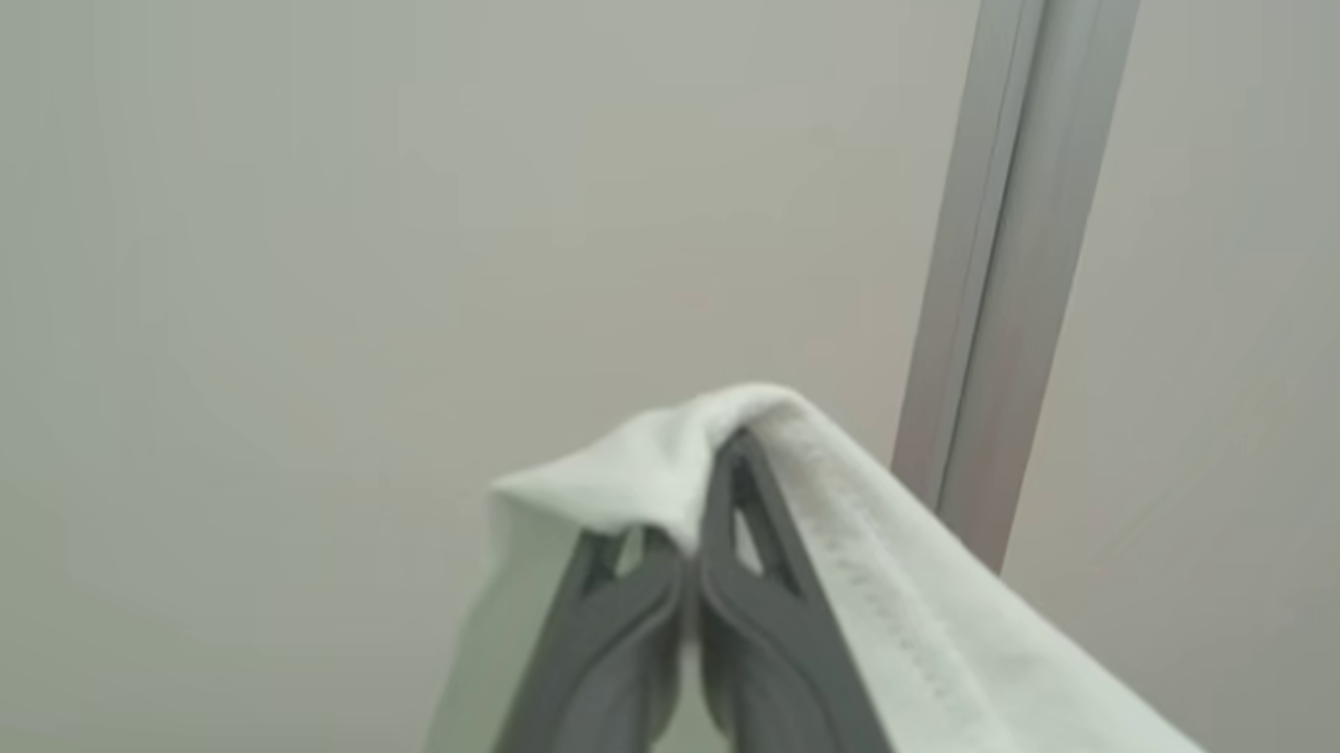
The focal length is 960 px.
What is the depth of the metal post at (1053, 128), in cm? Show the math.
True size ≈ 6.4 cm
Edge pixels: (960, 110), (1107, 139)
Size in the image = √((1107 - 960)² + (139 - 110)²) = 150 px
Distance from the camera = focal length × true size / size in the image = 960 × 6.4 / 150 = 41.0 cm
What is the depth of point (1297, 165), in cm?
42.8
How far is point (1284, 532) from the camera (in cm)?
47.5
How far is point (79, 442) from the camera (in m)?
0.38
